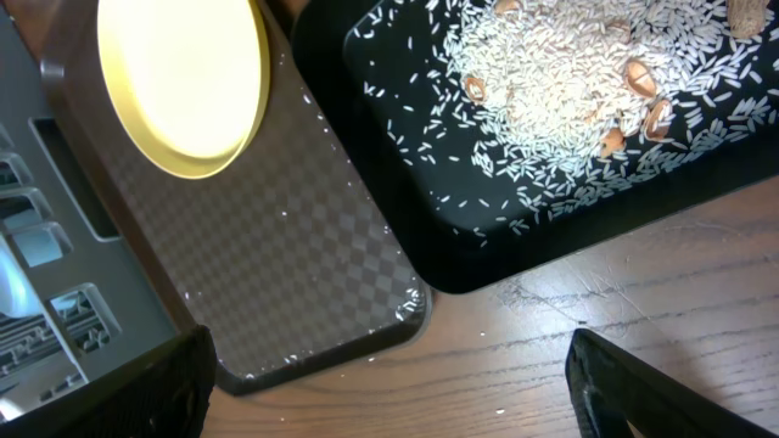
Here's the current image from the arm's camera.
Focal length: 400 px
Tool tip moves 0.1 m along its heading. Still short of the yellow plate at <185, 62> afterwards?
Answer: yes
In the wrist view, how should the gripper be shifted to sit in line with the yellow plate? (Unit: meters)
Answer: left by 0.165 m, up by 0.053 m
How far should I advance the hand so its fingertips are level with the black tray at <455, 265>? (Unit: meters)
Answer: 0.143 m
Is the arm lined up on the black tray at <455, 265>, give or take 0.038 m?
Answer: no
